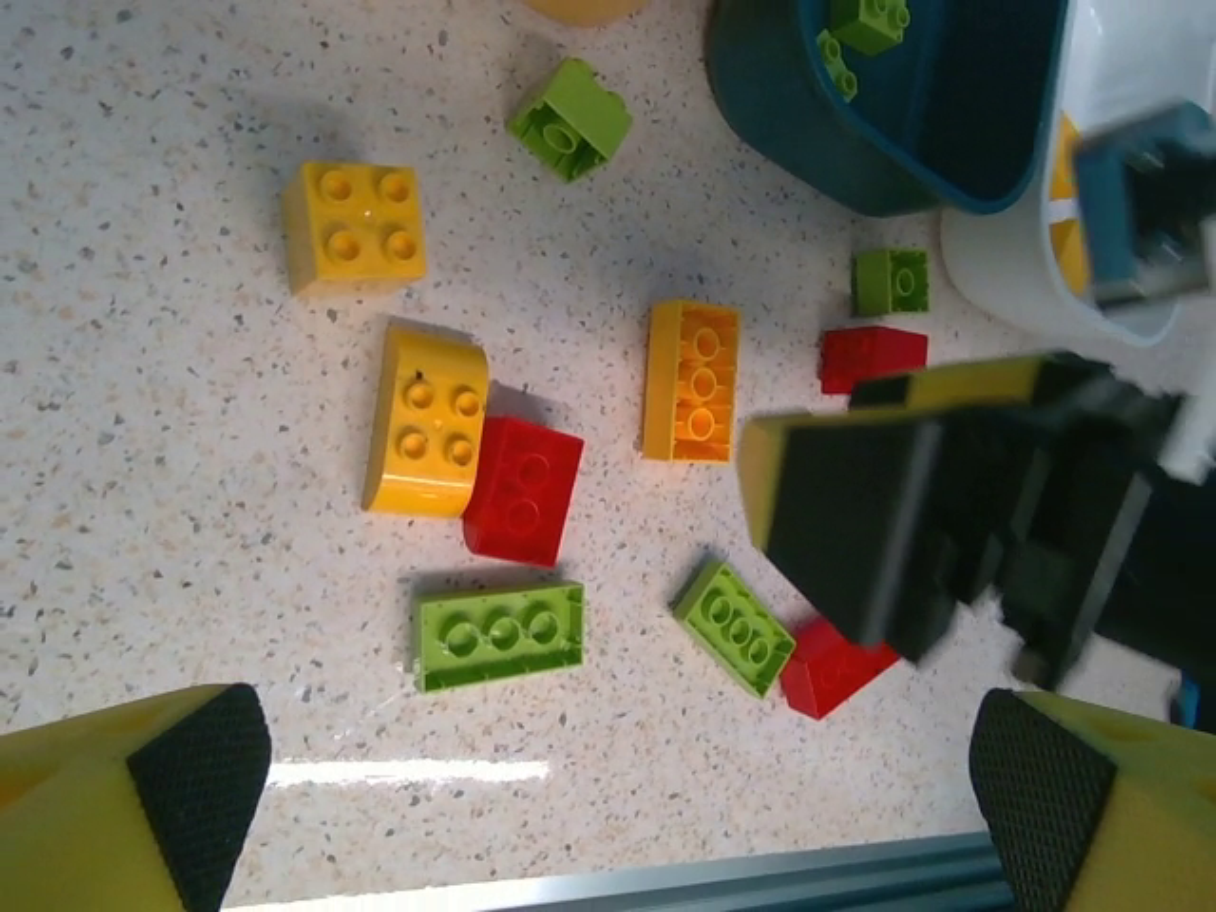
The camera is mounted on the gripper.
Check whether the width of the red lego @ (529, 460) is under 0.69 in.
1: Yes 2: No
2
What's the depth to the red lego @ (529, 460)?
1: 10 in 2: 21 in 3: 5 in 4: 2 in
1
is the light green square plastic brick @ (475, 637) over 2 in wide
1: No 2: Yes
1
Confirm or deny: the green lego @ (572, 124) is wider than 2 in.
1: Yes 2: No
2
